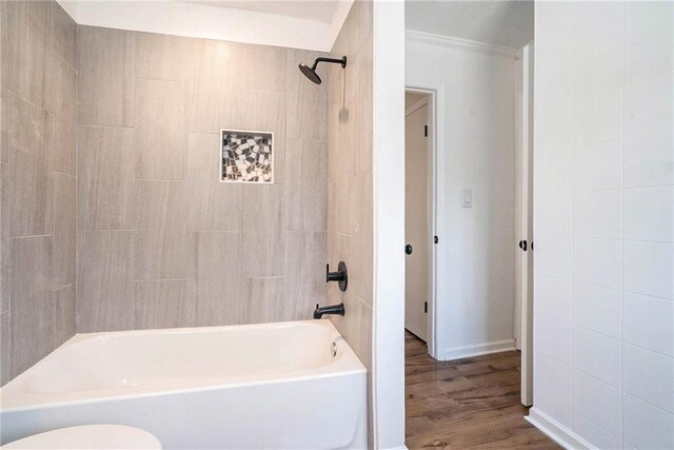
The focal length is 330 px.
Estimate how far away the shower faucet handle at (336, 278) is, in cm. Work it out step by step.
Opposite edges: (340, 260), (340, 291)
Physical size ~ 16.7 cm
Apparent size = 291 - 260 = 31 px
Depth = focal length * physical size / apparent size = 330 * 16.7 / 31 = 177.8 cm
